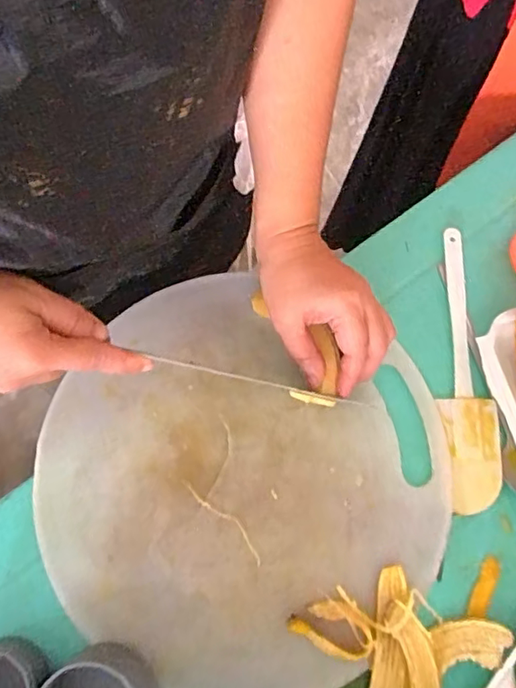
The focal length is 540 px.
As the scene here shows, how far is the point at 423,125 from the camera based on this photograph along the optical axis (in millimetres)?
655

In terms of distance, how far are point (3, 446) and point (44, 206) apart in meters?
1.04

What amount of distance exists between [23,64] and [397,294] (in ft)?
1.20

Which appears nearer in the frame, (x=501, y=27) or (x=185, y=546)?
(x=185, y=546)

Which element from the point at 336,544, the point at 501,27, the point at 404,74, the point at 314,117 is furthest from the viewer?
the point at 404,74

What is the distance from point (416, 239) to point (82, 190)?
1.051 ft

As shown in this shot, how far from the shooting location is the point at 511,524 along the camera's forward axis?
0.41 metres

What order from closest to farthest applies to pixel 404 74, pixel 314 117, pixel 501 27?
pixel 314 117 < pixel 501 27 < pixel 404 74

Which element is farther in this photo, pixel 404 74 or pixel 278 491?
pixel 404 74

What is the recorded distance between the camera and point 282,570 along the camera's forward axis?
38.9 centimetres

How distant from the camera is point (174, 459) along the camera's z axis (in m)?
0.41

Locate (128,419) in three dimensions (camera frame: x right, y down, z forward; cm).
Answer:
(-9.9, 5.7, 41.4)

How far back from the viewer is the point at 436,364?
445 mm

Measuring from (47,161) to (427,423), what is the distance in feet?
1.09

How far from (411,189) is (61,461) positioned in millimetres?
547

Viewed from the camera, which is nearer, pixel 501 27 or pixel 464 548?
pixel 464 548

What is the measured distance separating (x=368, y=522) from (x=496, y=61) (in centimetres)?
45.3

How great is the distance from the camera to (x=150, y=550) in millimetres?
392

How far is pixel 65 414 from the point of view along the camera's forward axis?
0.42 metres

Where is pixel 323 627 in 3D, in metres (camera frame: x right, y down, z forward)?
(0.043, 0.188, 0.375)

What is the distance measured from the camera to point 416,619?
38.0 centimetres

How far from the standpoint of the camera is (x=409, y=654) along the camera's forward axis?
37.6cm

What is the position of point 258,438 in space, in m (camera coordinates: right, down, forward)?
(0.000, 0.071, 0.412)
